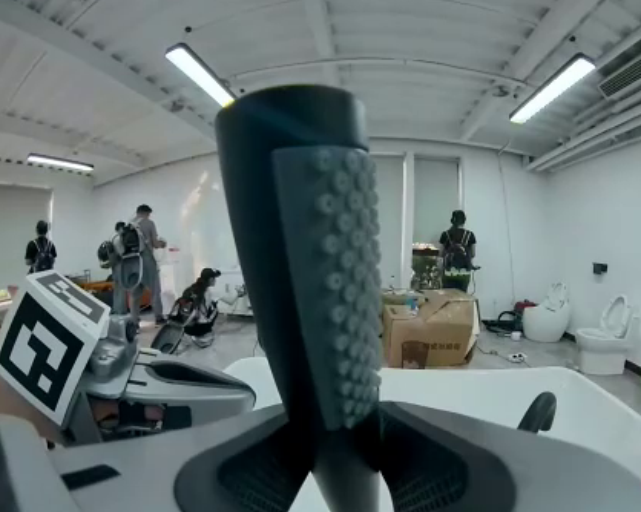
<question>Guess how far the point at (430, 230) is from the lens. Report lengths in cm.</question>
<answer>387.8 cm</answer>
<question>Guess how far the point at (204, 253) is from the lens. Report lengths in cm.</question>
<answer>435.6 cm</answer>
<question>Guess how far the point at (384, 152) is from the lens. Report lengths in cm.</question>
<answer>387.8 cm</answer>
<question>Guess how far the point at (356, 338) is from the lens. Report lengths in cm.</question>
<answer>7.0 cm</answer>
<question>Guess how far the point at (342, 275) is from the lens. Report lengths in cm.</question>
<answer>6.7 cm</answer>
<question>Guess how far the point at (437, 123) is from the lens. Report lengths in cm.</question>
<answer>343.4 cm</answer>
